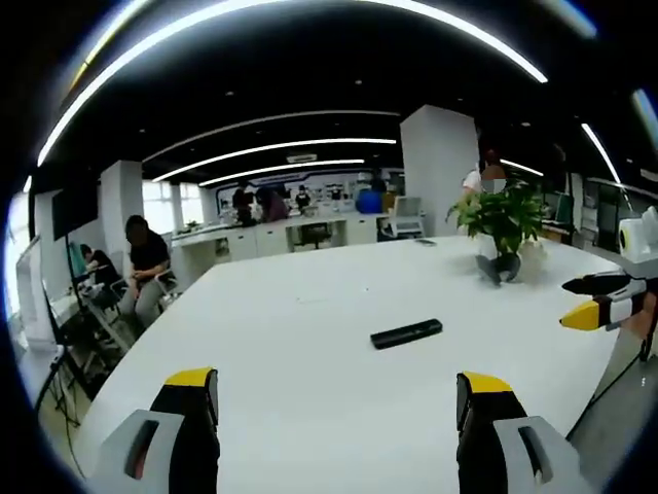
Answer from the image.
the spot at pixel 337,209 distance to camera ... 10.8 ft.
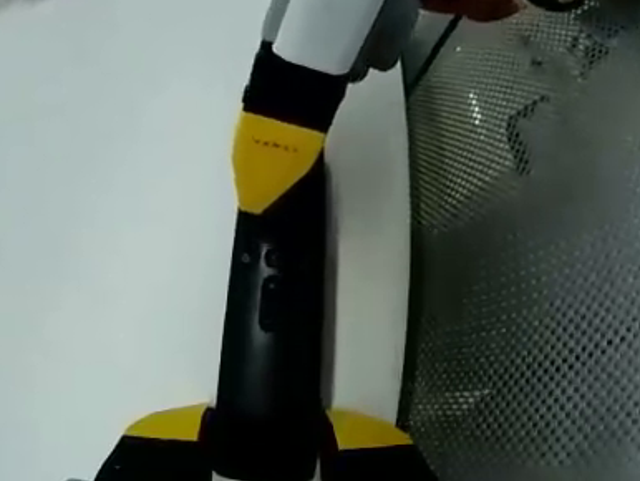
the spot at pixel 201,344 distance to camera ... 0.4 ft.
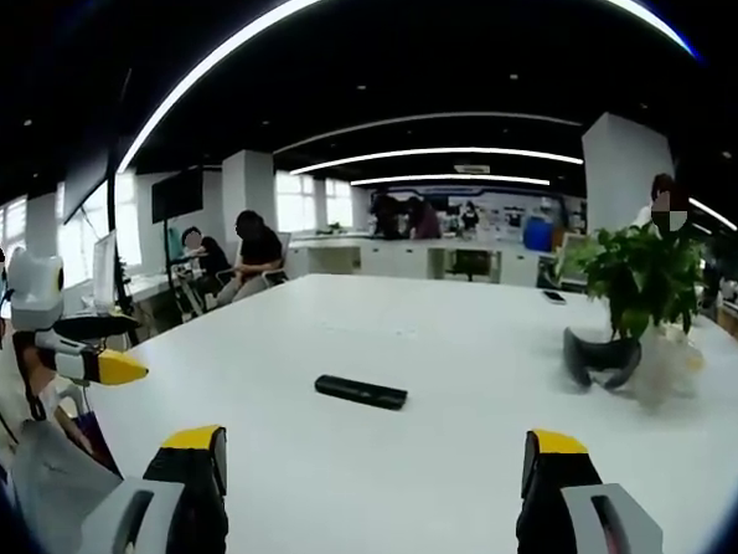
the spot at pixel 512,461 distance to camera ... 0.7 ft.
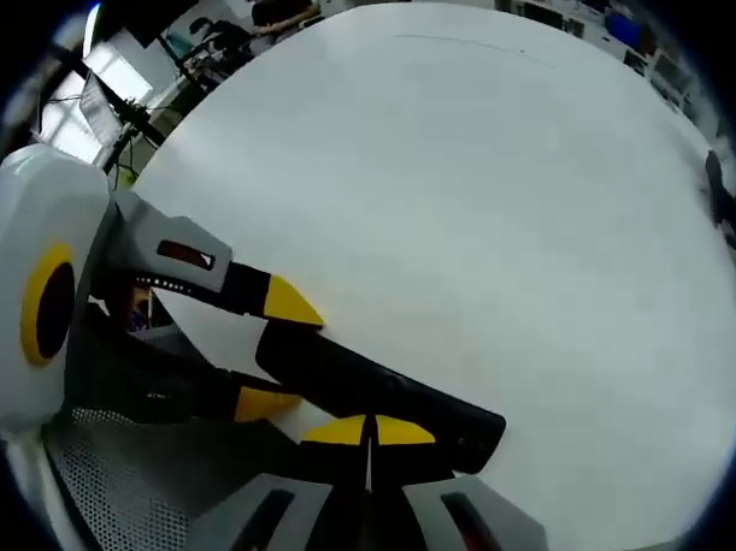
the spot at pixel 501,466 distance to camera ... 0.3 ft.
